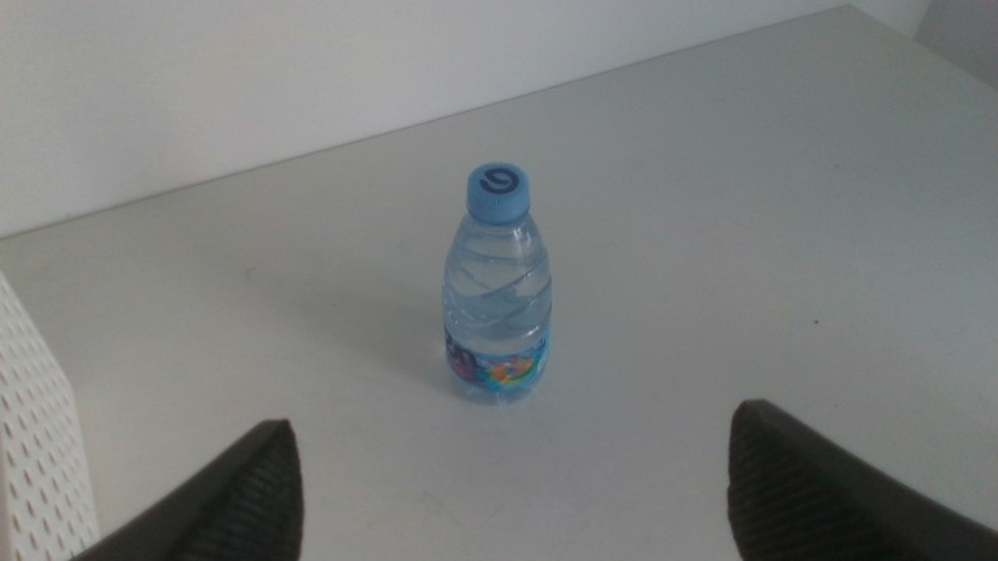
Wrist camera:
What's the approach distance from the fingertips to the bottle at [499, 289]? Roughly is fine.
9 inches
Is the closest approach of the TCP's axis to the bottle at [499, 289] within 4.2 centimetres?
no
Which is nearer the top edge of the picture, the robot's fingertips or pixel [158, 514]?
the robot's fingertips
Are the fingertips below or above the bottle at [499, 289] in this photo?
below
